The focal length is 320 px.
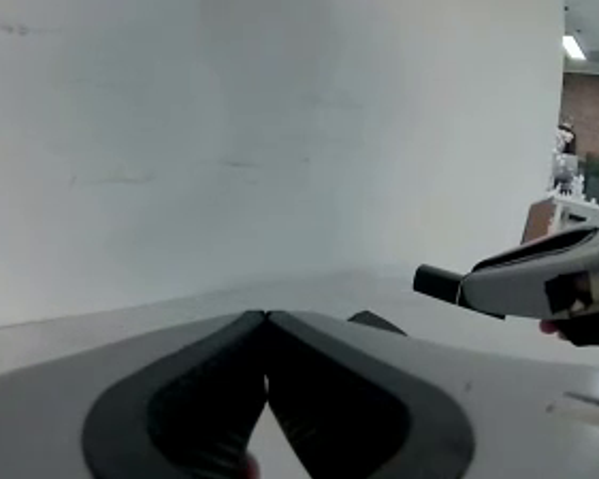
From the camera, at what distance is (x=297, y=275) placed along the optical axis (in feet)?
1.661

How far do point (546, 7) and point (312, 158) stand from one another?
1306mm

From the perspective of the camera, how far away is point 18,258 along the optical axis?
267 mm

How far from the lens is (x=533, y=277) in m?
0.165

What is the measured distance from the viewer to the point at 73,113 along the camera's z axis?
0.817ft

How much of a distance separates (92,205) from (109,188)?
0.084 feet

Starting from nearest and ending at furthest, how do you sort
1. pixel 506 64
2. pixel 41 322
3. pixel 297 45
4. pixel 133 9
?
1. pixel 133 9
2. pixel 41 322
3. pixel 297 45
4. pixel 506 64

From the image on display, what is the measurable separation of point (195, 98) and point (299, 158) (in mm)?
169

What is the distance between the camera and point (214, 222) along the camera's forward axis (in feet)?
1.276

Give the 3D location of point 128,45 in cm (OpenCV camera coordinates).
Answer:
(-17.0, -18.8, 25.2)

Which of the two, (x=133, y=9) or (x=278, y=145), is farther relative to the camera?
(x=278, y=145)

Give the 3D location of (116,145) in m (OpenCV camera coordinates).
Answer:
(-0.188, -0.090, 0.286)

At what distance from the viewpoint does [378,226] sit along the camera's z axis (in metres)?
0.591

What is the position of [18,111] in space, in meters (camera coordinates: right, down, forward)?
(-0.263, -0.106, 0.217)

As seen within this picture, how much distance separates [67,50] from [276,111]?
9.87 inches

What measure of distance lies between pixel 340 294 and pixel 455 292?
0.260m

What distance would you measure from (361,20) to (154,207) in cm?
39.8

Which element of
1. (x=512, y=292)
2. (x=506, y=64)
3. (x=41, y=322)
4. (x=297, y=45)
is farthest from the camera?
(x=506, y=64)

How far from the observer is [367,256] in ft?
1.970

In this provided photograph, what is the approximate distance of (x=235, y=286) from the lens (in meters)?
0.445

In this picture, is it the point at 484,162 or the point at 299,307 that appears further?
the point at 484,162

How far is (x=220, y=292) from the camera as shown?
1.418 ft
